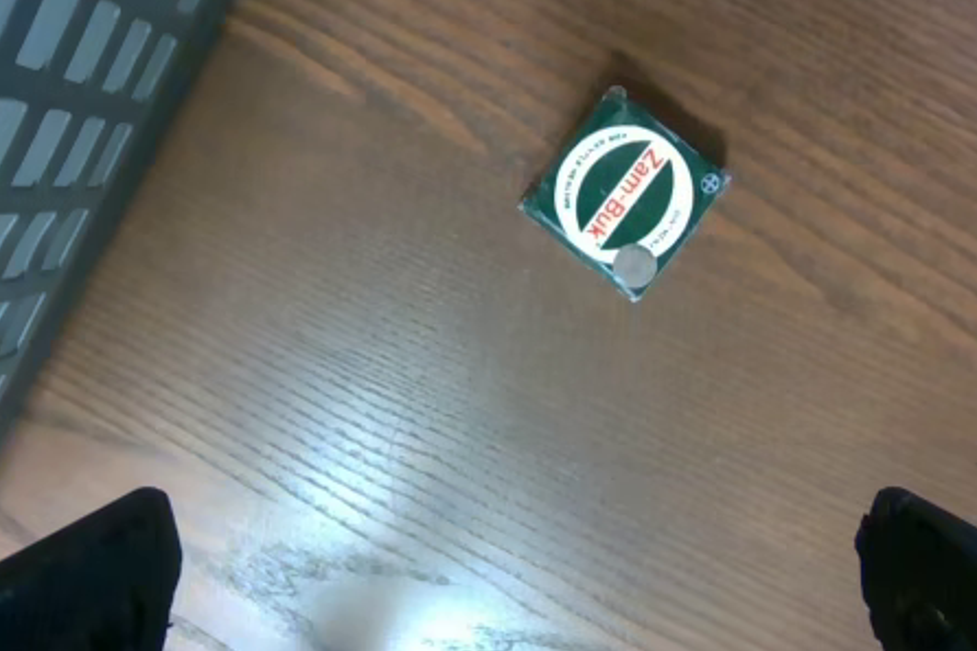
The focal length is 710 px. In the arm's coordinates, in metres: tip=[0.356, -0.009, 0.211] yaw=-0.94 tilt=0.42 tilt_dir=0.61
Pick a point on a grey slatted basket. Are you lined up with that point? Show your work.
Grey slatted basket: pixel (16, 3)
Where the gripper would land: (503, 340)
Gap right in the image ≈ -0.122 m
Gap up in the image ≈ 0.099 m
Image right, in the arm's axes = (cos(yaw), sin(yaw)) = (cos(-0.94), sin(-0.94)) = (0.590, -0.808)
Image up, in the arm's axes = (-sin(yaw), cos(yaw)) = (0.808, 0.590)
Move = gap right × image right + gap up × image up = -0.122 × (0.590, -0.808) + 0.099 × (0.808, 0.590) = (0.008, 0.157) m
Target = tip + move = (0.356, -0.009) + (0.008, 0.157) = (0.364, 0.148) m
Length of the move = √(0.008² + 0.157²) = 0.157 m
Lined up (within 0.02 m)? 0.157 ≥ 0.02, so no
